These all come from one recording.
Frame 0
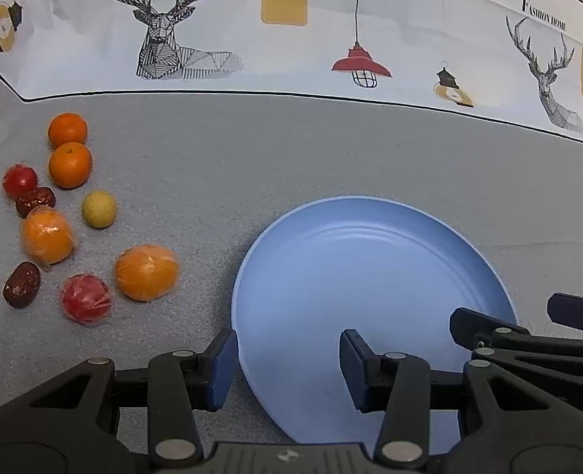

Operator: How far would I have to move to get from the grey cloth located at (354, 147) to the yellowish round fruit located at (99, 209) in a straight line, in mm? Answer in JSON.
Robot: {"result_mm": 239}
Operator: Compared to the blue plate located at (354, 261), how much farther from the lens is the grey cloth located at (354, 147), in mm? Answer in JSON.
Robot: {"result_mm": 93}
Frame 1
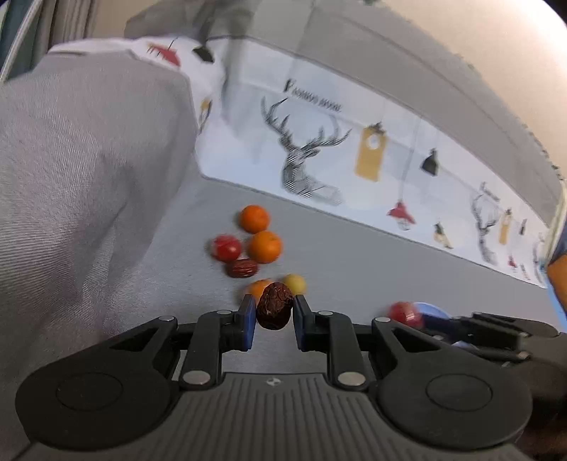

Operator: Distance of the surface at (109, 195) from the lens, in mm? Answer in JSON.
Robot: {"result_mm": 150}
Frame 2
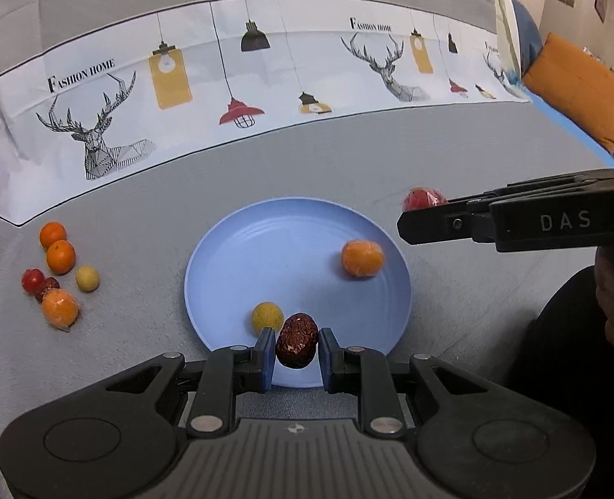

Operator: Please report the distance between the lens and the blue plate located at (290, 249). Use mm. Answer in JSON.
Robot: {"result_mm": 302}
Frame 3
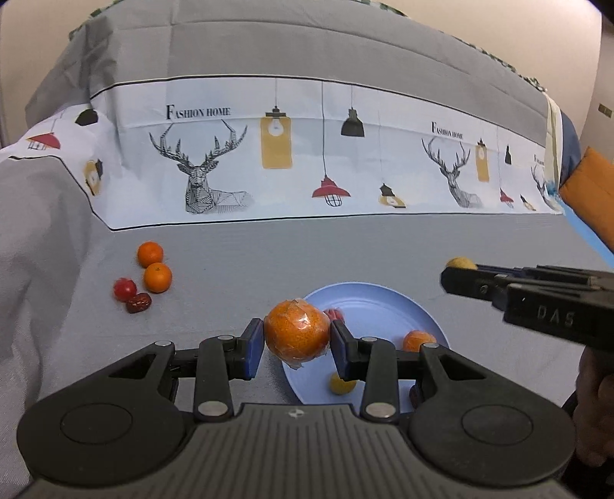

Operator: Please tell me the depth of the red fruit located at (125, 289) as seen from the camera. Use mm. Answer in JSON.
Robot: {"result_mm": 296}
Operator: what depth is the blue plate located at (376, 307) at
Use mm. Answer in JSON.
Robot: {"result_mm": 350}
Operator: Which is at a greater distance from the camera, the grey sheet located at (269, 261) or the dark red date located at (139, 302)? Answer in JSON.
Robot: {"result": "grey sheet"}
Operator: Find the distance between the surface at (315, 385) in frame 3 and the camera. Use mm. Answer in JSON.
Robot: {"result_mm": 267}
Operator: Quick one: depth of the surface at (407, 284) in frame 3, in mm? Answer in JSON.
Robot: {"result_mm": 401}
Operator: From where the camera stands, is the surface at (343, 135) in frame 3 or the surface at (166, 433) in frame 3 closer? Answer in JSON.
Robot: {"result": "surface at (166, 433) in frame 3"}
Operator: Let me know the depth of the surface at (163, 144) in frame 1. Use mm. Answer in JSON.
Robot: {"result_mm": 227}
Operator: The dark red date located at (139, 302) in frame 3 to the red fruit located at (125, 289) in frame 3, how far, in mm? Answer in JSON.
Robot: {"result_mm": 26}
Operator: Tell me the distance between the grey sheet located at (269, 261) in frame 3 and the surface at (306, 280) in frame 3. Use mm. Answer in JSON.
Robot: {"result_mm": 61}
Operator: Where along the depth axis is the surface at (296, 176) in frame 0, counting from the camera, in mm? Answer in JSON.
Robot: {"result_mm": 326}
